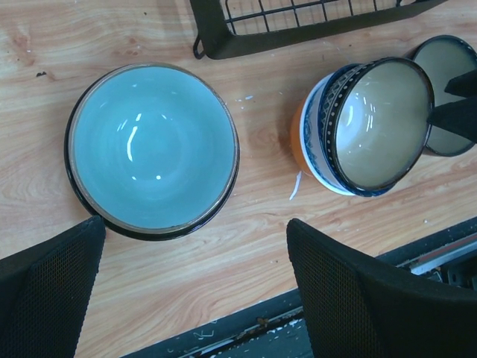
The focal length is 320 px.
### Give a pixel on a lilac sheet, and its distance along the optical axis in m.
can't see any lilac sheet

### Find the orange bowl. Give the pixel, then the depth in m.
(298, 145), 0.290 m

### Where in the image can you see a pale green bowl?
(153, 149)

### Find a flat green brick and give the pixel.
not in view

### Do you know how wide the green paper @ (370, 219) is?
not in the image

